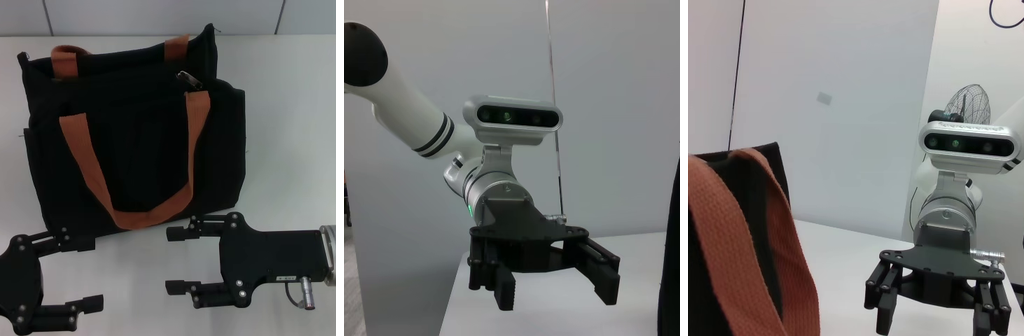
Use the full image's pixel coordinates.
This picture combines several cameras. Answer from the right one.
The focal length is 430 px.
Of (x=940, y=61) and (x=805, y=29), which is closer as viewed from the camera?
(x=805, y=29)

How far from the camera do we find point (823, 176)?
0.897 m

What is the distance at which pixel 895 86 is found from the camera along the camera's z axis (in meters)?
0.853

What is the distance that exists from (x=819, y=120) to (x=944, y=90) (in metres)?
1.303

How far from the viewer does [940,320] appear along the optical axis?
0.585 m

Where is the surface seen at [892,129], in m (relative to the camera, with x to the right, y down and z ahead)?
(0.073, -0.078, 0.867)

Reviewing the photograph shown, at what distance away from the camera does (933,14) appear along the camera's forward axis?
824 mm

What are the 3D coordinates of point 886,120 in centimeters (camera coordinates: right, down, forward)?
(6.2, -9.6, 86.6)

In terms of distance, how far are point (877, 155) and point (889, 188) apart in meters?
0.074

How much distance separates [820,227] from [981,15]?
4.946ft

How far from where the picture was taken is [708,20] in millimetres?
766

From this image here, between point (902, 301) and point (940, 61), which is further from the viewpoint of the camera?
point (940, 61)

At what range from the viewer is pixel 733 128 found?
0.902 meters

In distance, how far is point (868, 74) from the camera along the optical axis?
2.804 feet

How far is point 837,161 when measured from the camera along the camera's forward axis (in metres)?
0.890

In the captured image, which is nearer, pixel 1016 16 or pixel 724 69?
pixel 724 69

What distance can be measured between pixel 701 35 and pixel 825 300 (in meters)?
0.503
